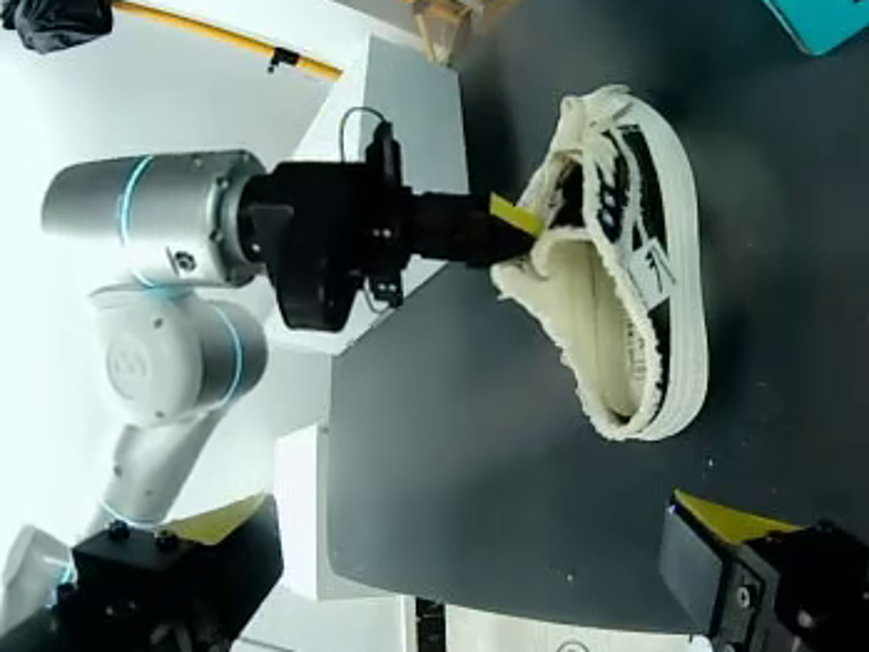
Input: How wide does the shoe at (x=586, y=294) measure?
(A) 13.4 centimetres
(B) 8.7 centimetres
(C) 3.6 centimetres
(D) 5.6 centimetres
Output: (A)
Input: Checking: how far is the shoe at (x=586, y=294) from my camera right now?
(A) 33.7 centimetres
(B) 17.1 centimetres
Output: (A)
